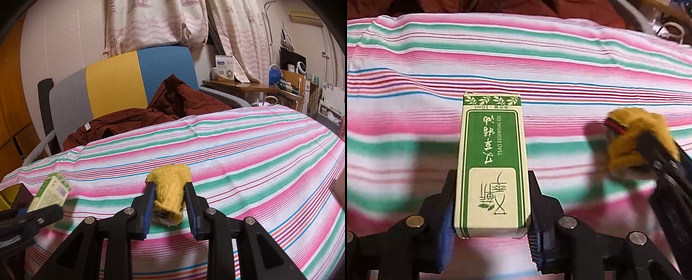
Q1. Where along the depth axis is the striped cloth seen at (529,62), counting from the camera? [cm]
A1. 26.8 cm

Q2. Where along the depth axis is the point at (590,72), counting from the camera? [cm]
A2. 29.4 cm

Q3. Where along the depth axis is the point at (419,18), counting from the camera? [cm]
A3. 26.5 cm

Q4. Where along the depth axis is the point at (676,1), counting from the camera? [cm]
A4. 129.2 cm

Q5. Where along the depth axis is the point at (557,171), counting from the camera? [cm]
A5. 19.3 cm

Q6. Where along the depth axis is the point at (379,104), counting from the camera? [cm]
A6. 17.7 cm

